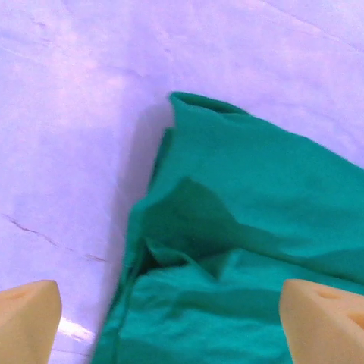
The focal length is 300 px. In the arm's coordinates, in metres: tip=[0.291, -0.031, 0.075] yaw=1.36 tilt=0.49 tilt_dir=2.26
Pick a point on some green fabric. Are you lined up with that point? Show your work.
Green fabric: at (263, 219)
Spot straight below the gripper: (133, 247)
Gap right in the image ≈ 0.069 m
Gap up in the image ≈ 0.010 m
Image right, in the arm's axes = (cos(yaw), sin(yaw)) = (cos(1.36), sin(1.36)) = (0.209, 0.978)
Image up, in the arm's axes = (-sin(yaw), cos(yaw)) = (-0.978, 0.209)
Move = gap right × image right + gap up × image up = 0.069 × (0.209, 0.978) + 0.010 × (-0.978, 0.209) = (0.005, 0.070) m
Goal = tip + move = (0.291, -0.031) + (0.005, 0.070) = (0.296, 0.039) m
Length of the move = √(0.005² + 0.070²) = 0.070 m
Lined up (within 0.02 m)? 0.070 ≥ 0.02, so no
